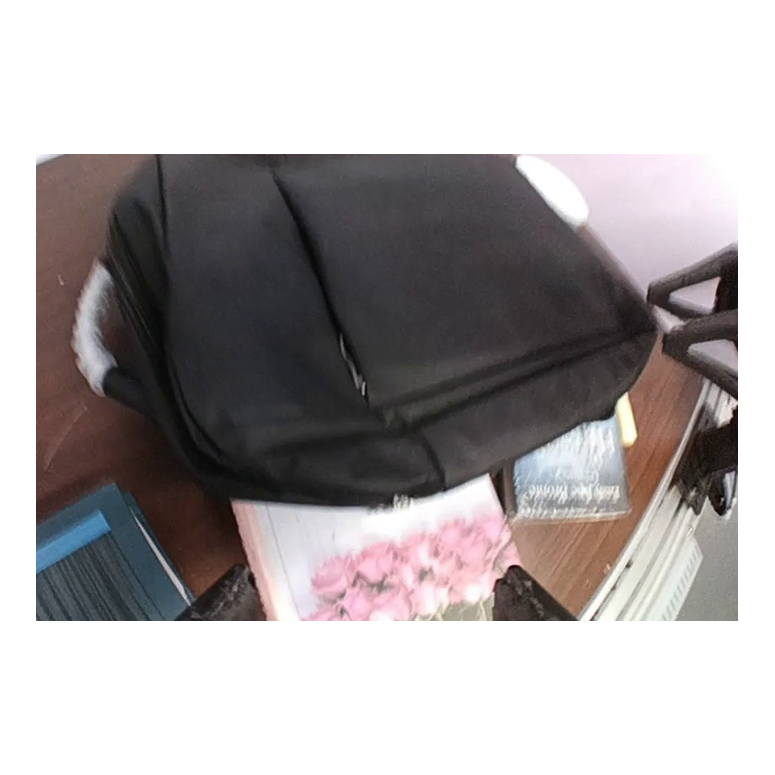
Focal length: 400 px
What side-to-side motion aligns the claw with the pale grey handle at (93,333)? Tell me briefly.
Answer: From here, 18.4 centimetres to the left.
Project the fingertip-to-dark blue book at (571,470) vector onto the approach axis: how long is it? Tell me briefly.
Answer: Something like 18.7 centimetres.
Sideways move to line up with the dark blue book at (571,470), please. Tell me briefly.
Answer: Around 16.8 centimetres to the right.
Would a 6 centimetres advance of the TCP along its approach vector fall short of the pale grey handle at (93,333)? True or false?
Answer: true
